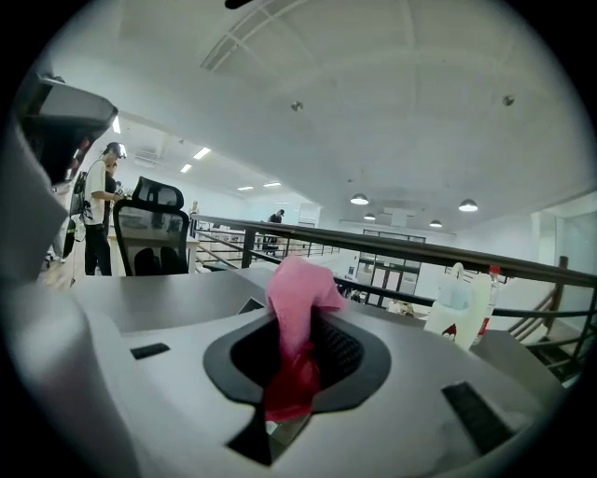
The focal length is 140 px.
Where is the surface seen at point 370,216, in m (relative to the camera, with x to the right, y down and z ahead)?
(3.237, -0.965, 6.026)

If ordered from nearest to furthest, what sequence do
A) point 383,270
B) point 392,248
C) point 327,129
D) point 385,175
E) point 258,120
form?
point 392,248 → point 258,120 → point 327,129 → point 385,175 → point 383,270

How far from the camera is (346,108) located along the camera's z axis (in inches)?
85.13

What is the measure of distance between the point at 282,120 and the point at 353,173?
289.0 centimetres

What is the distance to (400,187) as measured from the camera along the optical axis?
14.628 ft

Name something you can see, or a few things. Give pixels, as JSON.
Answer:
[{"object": "pink cloth", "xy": [297, 293]}, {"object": "white jug", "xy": [454, 303]}]

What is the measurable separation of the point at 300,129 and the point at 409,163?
10.452ft

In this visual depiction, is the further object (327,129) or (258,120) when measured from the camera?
(327,129)

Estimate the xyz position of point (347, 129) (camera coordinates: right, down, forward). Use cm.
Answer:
(109.6, -250.7, 271.0)

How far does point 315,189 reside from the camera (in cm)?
483.8

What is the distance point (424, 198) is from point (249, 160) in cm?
654.8

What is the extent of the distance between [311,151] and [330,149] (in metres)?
0.579

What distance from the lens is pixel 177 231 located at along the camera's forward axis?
793 mm

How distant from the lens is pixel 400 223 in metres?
5.408

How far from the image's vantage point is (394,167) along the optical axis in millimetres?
3565

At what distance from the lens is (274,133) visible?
2807 mm

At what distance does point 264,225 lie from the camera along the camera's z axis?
956mm
